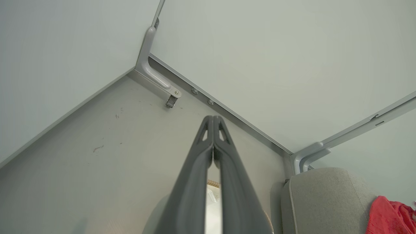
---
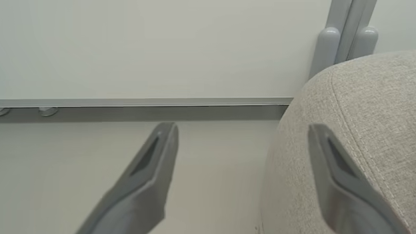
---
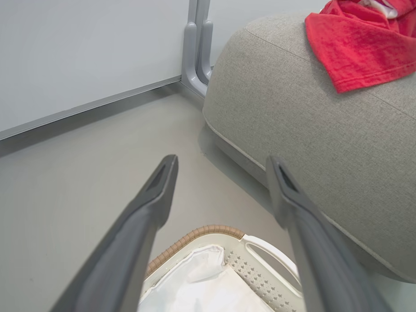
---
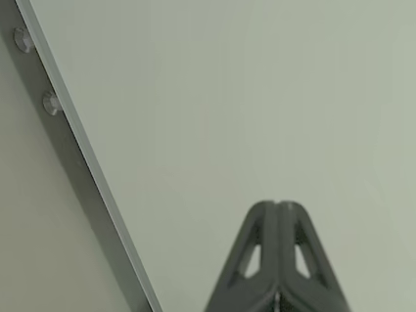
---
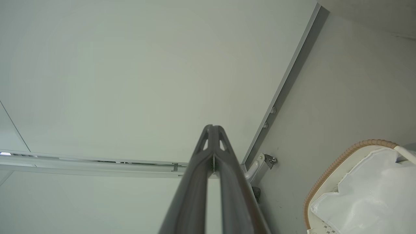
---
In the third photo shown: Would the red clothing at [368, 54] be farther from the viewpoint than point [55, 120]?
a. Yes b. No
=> b.
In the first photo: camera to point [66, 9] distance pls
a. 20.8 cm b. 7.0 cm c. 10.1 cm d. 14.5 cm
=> a.
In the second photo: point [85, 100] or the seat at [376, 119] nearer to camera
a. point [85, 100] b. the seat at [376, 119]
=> b.
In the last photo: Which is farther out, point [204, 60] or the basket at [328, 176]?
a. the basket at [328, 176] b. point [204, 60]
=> b.
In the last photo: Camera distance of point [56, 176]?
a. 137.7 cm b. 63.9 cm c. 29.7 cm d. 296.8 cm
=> b.
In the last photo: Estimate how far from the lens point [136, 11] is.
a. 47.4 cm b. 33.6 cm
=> a.
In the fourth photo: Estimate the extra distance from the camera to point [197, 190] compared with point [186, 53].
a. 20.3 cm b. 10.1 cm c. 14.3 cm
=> b.
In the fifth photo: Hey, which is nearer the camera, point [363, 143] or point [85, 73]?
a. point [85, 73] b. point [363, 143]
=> b.
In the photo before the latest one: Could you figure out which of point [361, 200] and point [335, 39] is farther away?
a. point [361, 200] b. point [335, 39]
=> a.
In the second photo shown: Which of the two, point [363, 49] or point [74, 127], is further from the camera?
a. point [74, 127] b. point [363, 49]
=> a.
